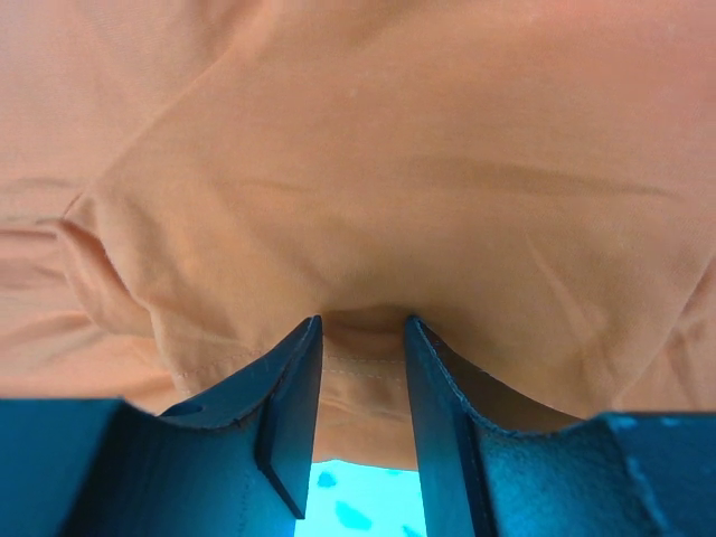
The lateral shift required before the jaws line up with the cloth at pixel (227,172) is 1.9 inches to the left.
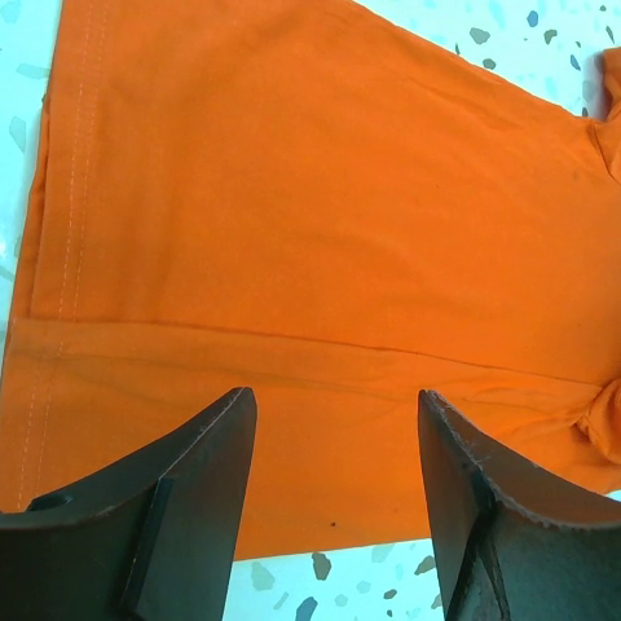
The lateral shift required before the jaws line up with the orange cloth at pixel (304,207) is 0.9 inches to the left.
